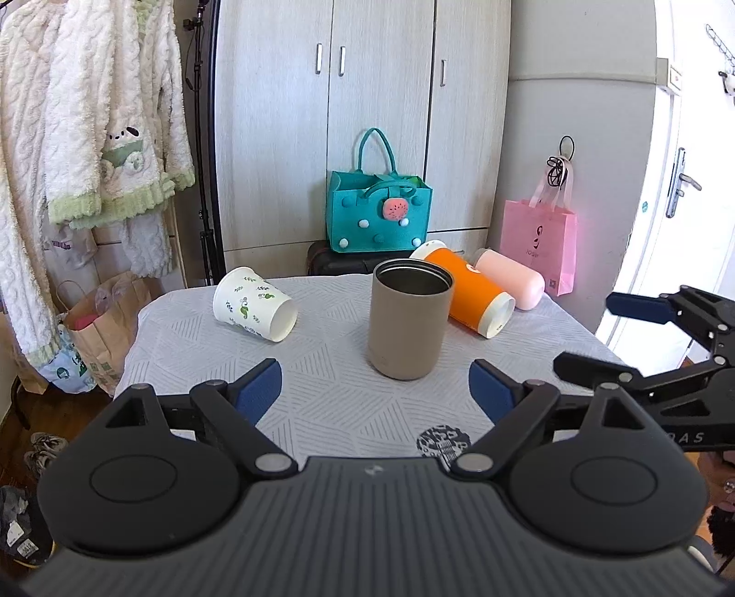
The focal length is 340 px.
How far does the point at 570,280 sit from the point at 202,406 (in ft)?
3.583

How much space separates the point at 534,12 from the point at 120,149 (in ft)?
4.502

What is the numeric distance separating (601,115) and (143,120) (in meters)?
1.178

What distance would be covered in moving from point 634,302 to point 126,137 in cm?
81.3

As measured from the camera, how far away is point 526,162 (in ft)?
3.682

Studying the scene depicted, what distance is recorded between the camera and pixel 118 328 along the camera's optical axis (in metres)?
0.773

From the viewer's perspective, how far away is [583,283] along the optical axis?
2.994 ft

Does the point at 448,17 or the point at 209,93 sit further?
the point at 448,17

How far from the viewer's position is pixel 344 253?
3.268 feet

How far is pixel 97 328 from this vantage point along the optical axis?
0.710 metres

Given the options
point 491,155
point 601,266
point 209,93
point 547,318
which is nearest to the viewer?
point 547,318

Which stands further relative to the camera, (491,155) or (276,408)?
(491,155)

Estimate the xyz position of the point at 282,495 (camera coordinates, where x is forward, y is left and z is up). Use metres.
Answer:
(0.050, 0.016, -0.037)

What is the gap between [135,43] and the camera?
44.4cm

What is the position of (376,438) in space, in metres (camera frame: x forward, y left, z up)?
(0.265, -0.004, -0.129)

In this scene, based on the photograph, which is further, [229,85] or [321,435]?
[229,85]

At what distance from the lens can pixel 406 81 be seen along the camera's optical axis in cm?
96.6

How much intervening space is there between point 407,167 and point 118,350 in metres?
1.080

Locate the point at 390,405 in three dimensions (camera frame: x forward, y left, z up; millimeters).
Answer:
(300, -17, -111)

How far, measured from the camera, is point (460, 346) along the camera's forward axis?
38.3 centimetres

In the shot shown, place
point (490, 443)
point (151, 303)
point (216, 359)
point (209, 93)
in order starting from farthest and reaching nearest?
point (209, 93) → point (151, 303) → point (216, 359) → point (490, 443)

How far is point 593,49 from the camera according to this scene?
68.7 cm

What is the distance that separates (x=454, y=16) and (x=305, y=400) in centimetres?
124.1
